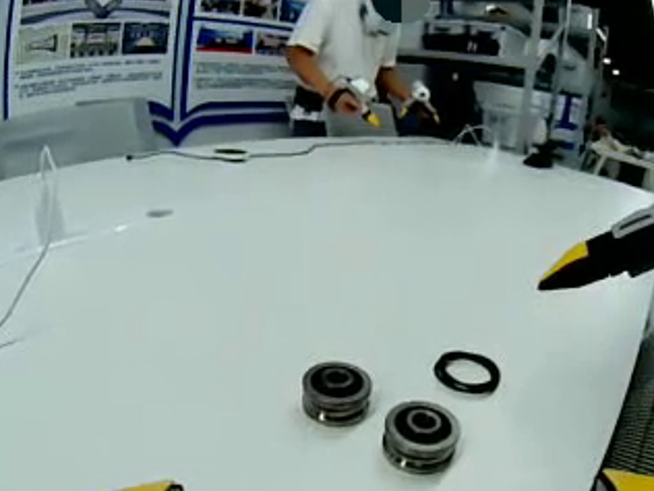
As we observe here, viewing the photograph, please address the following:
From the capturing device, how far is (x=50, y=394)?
0.241 meters

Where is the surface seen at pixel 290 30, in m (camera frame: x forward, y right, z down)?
(2.625, -0.271, -1.406)

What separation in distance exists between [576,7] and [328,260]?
11.809 ft

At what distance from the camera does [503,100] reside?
2.715 metres

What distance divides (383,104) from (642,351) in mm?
1690

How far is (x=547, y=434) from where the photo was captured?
0.230m

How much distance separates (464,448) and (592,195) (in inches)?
42.46

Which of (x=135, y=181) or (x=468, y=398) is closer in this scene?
(x=468, y=398)

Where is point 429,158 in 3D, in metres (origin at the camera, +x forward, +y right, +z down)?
(1.274, 0.302, -0.264)

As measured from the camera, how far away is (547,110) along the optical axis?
2925mm

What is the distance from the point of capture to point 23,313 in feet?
1.081

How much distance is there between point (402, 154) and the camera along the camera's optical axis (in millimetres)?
1293

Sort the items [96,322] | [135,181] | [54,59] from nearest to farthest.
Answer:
[96,322] < [135,181] < [54,59]

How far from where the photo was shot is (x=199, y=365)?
0.950 feet

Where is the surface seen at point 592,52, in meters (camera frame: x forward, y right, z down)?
(2.941, 2.154, -1.691)

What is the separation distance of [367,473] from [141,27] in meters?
2.368

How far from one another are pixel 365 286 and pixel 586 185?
112.8 centimetres

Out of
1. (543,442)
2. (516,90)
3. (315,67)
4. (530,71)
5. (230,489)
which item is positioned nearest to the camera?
(230,489)

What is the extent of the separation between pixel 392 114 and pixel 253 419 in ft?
5.913

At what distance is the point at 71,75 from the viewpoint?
5.835ft

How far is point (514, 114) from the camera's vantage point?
8.738 feet

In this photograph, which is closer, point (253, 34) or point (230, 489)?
point (230, 489)

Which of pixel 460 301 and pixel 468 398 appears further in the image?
pixel 460 301
